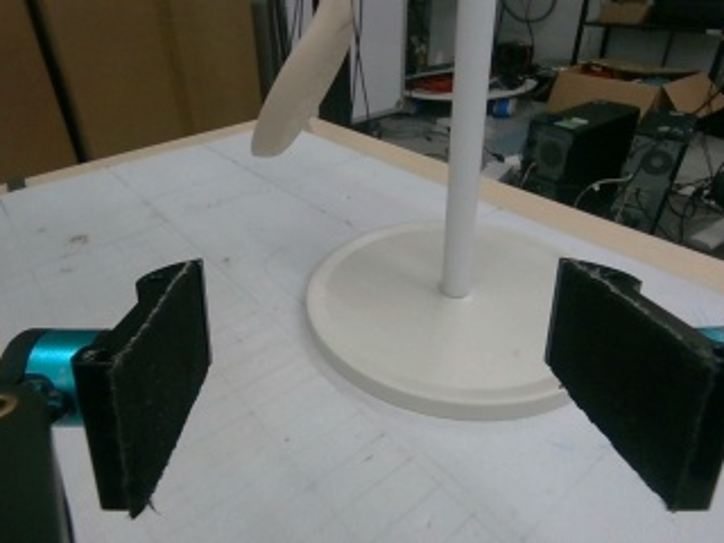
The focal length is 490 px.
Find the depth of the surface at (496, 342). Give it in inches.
I'd say 11.9 inches.
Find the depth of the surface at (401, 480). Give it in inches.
I'd say 9.3 inches.
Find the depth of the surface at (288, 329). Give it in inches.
I'd say 13.1 inches.
